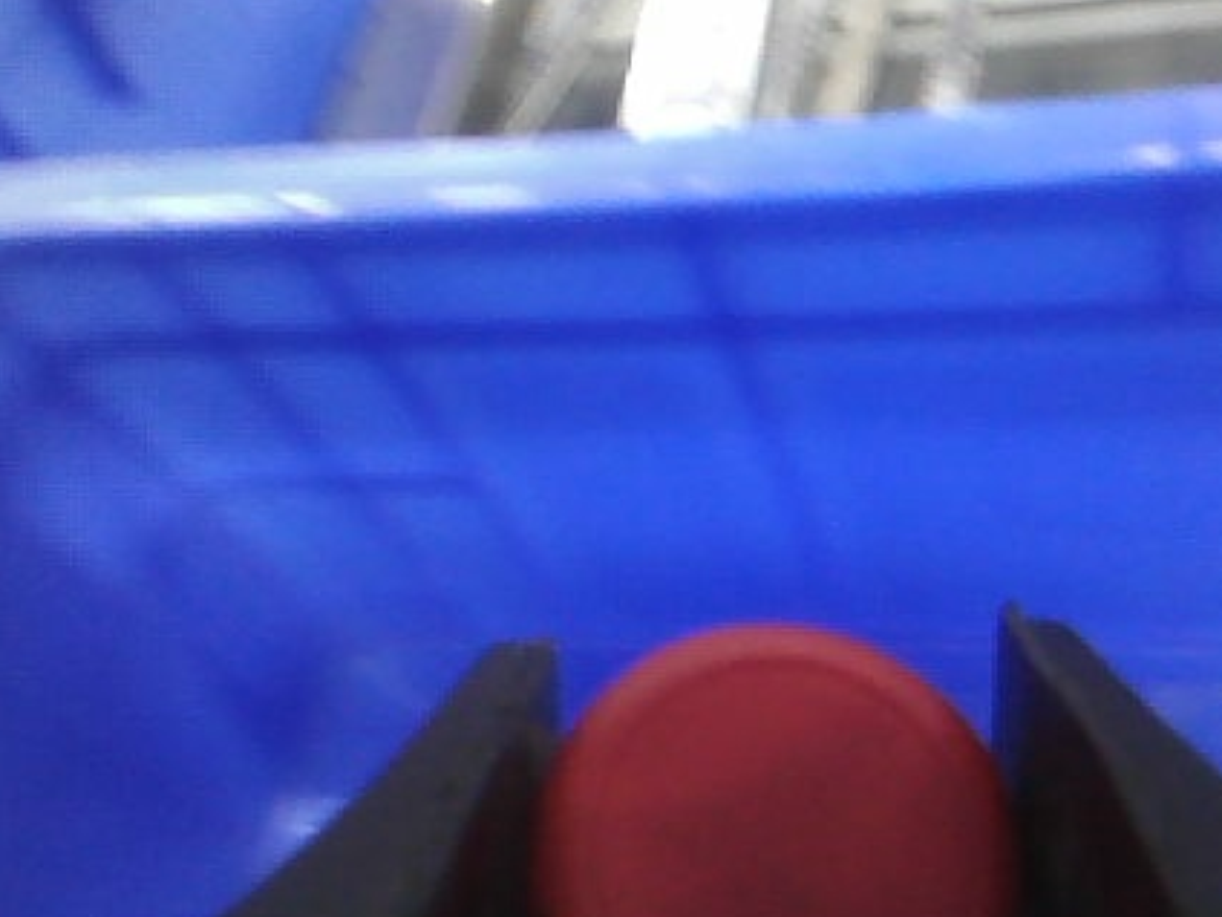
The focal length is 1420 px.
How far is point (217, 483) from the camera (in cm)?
29.5
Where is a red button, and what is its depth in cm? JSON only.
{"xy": [779, 866], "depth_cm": 9.5}
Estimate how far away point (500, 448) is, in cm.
27.5
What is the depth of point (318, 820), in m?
0.334
